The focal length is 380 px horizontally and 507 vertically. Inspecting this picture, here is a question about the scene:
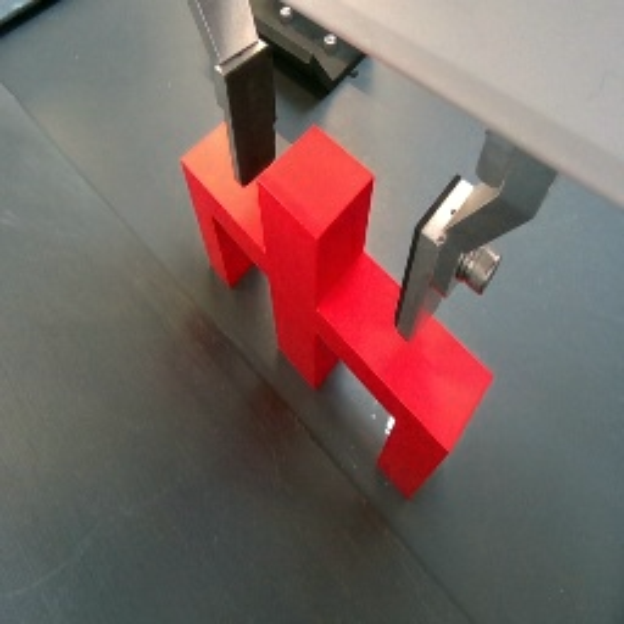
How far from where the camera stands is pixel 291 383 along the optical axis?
215 millimetres

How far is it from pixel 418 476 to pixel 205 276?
0.155 metres

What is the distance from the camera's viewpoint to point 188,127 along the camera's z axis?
0.297 meters

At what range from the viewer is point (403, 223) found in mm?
257

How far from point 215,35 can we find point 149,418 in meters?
0.110

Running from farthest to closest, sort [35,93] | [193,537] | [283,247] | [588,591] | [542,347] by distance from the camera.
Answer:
[35,93] → [542,347] → [588,591] → [283,247] → [193,537]

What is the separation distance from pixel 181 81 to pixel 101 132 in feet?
0.239

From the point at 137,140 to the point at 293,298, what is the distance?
0.203m

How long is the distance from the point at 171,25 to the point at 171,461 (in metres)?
0.331

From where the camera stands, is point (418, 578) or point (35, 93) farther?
point (35, 93)

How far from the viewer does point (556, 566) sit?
17.7 cm

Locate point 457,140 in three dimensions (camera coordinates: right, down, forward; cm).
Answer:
(11.5, -9.8, 28.7)

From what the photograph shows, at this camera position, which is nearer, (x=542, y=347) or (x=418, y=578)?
(x=418, y=578)

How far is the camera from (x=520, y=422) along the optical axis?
0.203 metres

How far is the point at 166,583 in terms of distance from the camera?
0.360 ft

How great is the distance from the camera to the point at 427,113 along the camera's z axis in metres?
0.299

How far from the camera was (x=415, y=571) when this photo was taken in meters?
0.161

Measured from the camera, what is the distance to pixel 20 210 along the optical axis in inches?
7.88

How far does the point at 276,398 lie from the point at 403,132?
0.189 meters

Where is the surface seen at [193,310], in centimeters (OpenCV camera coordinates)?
(-6.4, 0.0, 21.8)

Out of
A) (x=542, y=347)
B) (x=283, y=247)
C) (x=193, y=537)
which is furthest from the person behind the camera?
(x=542, y=347)

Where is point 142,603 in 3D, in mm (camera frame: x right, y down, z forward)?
(-45, 60, 103)
